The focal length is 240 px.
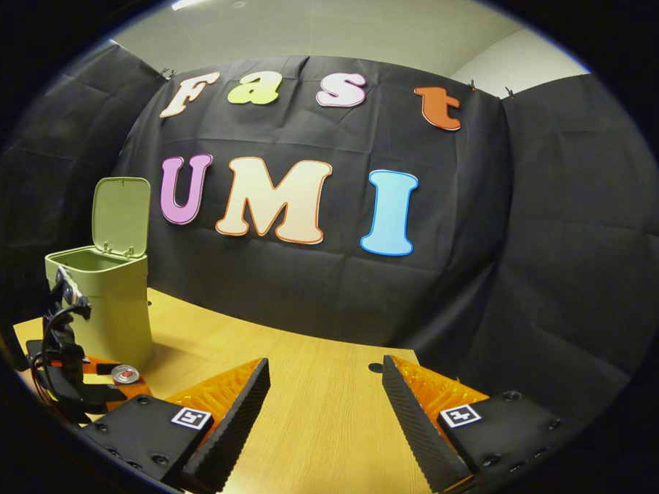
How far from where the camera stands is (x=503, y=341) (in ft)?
1.933

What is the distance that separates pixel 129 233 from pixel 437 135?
40.90 inches

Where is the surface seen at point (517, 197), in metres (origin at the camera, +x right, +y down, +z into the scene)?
(0.724, -0.223, 0.657)

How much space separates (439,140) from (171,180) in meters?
1.066

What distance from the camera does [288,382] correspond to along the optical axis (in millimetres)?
473

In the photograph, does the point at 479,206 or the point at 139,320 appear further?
the point at 479,206

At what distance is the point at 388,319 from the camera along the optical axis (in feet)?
2.462

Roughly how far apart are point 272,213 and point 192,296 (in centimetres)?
49.6

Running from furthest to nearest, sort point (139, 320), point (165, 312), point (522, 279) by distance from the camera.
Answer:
point (165, 312), point (522, 279), point (139, 320)

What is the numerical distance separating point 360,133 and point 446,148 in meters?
0.329

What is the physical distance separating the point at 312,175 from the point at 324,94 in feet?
1.384

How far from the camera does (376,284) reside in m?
0.739

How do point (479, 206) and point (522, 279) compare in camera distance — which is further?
point (479, 206)

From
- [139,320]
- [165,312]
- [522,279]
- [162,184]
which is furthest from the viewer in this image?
[162,184]

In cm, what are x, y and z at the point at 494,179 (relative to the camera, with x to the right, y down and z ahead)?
(64.1, -30.7, 70.0)

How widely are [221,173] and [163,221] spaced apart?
0.335 m

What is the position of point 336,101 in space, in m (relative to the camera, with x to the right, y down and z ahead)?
(0.027, -0.640, 0.732)

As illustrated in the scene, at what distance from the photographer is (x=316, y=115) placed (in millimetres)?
733

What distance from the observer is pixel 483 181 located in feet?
2.304

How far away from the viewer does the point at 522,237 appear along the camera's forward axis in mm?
619

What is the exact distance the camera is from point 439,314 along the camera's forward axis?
2.513 feet

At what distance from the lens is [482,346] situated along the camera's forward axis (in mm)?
682
